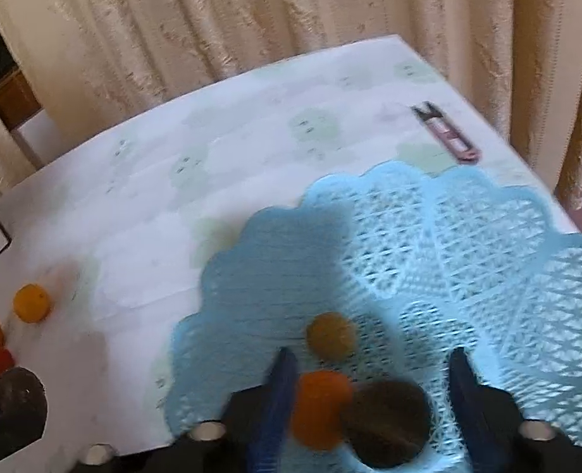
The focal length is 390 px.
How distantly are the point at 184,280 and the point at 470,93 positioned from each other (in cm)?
74.7

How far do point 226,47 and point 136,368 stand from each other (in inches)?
20.91

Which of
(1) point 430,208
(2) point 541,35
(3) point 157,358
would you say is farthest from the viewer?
(2) point 541,35

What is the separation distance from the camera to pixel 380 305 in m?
0.218

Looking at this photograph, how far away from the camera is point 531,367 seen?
0.156m

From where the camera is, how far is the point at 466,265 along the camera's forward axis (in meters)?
0.200

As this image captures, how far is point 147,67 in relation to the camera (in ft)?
1.946

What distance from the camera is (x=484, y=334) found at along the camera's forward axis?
184mm

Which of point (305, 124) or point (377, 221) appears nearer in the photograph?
point (377, 221)

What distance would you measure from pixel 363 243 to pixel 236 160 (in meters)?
0.186

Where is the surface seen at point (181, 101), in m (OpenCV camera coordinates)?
(-0.147, -0.173, 0.471)

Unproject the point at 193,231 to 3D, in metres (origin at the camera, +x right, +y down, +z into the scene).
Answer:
(-0.082, -0.005, 0.319)

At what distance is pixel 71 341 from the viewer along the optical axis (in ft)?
0.951

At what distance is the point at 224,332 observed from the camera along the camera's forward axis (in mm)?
199

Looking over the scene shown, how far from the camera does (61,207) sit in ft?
1.479

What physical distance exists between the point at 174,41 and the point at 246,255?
2.066ft

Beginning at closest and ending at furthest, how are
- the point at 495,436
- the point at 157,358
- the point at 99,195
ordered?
the point at 495,436 < the point at 157,358 < the point at 99,195

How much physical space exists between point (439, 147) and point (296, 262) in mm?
161

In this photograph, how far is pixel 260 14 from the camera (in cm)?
64.6

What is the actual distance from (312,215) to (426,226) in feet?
0.218

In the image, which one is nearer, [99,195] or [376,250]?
[376,250]

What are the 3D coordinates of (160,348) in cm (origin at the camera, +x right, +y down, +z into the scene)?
(-9.3, 7.5, 25.3)

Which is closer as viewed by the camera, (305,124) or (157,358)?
(157,358)
